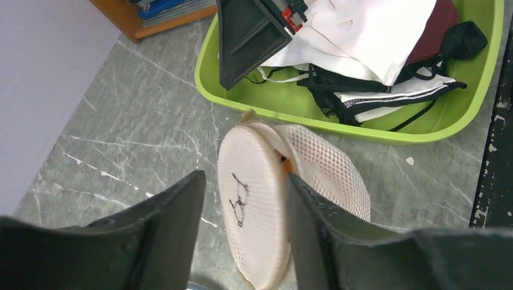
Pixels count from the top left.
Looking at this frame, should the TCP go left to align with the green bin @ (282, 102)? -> No.
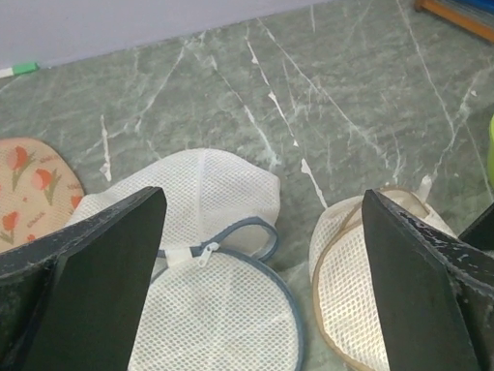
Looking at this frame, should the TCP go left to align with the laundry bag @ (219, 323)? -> Yes.
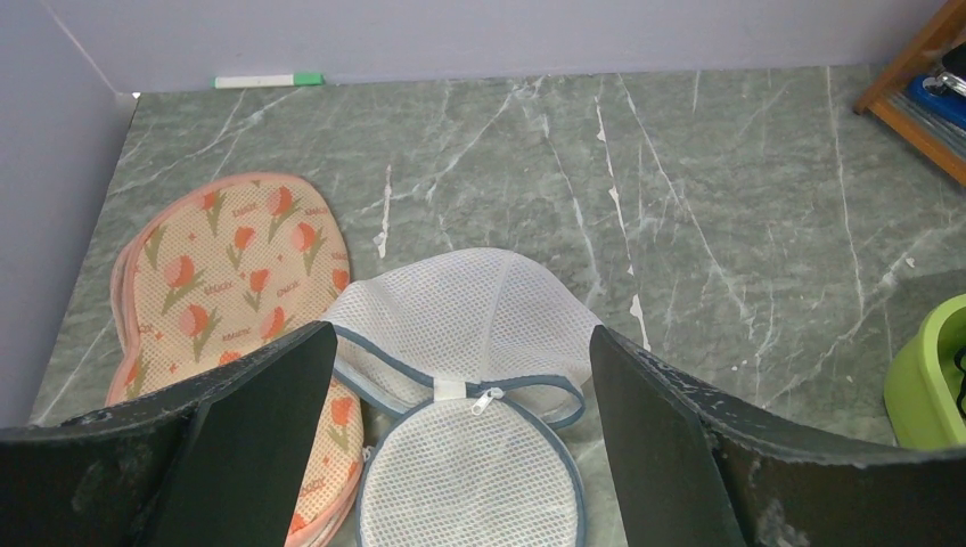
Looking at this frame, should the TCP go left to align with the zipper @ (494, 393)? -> No.
